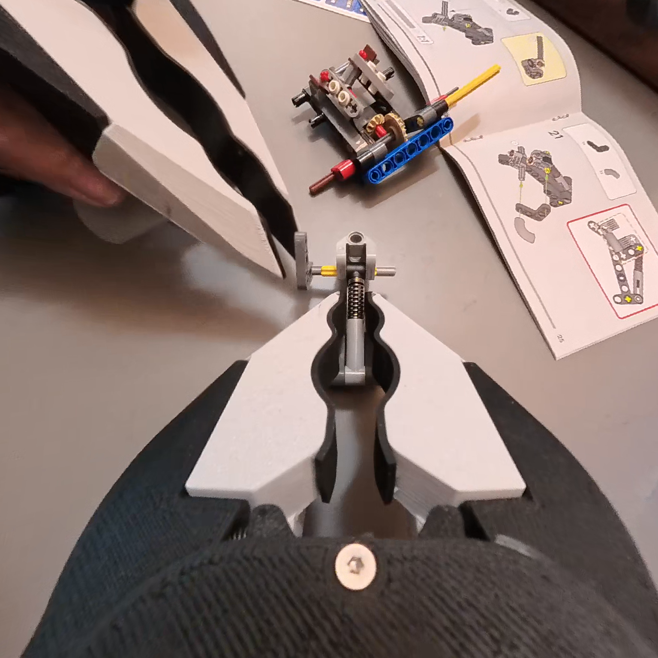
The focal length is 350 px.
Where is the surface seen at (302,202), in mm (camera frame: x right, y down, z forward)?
(-12, -67, 184)

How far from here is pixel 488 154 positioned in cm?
18.8

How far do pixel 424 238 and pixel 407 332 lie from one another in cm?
9.4

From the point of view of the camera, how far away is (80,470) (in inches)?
5.70

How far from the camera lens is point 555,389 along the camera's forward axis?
15.6 cm

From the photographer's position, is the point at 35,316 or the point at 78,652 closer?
the point at 78,652

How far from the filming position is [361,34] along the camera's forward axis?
0.222 metres

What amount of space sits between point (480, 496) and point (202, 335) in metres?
0.134

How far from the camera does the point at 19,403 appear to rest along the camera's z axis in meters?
0.152

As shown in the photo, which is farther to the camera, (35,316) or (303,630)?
(35,316)

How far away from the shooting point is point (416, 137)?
0.170 m

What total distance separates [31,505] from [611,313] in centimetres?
27.0

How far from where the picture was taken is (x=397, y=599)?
0.152 feet

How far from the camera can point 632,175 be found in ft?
0.617

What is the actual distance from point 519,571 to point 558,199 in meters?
0.201

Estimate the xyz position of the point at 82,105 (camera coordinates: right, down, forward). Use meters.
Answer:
(-0.059, -0.055, 0.090)

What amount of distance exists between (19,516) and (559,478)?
18.1 cm

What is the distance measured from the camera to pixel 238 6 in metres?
0.226

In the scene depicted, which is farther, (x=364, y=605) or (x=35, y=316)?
(x=35, y=316)

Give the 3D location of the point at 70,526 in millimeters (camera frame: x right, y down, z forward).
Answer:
(-95, 73, 139)

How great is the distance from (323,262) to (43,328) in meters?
0.127
